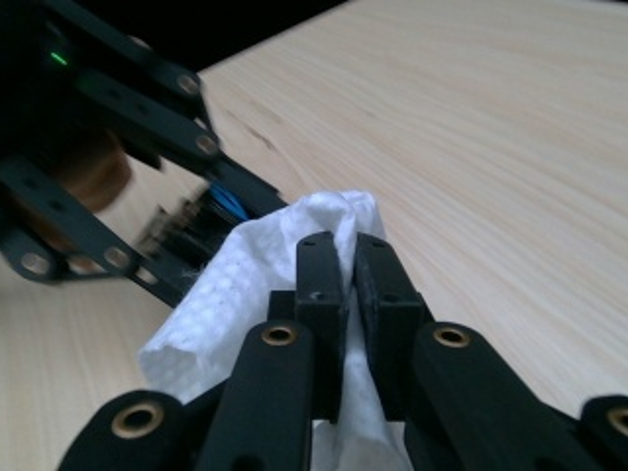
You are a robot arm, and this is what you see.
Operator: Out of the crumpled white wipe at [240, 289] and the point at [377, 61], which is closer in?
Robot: the crumpled white wipe at [240, 289]
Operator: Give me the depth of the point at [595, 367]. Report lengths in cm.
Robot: approx. 18.3cm
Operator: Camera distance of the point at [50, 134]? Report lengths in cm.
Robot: approx. 14.0cm
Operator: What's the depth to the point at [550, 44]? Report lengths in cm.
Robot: approx. 36.6cm
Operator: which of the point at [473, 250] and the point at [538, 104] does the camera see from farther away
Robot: the point at [538, 104]
